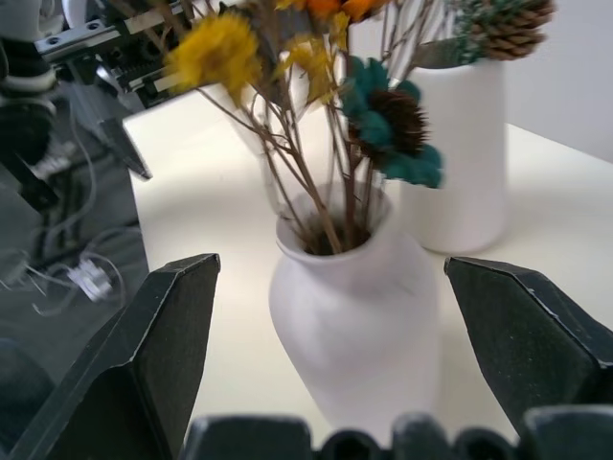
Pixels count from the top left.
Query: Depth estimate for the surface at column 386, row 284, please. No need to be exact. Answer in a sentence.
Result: The camera is 155mm from the surface at column 386, row 284.
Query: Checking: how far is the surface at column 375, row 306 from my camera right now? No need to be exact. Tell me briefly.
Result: Roughly 154mm.
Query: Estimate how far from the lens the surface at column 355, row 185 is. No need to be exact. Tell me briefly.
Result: Approximately 160mm.
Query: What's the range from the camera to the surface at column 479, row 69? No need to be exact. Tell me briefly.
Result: About 220mm.
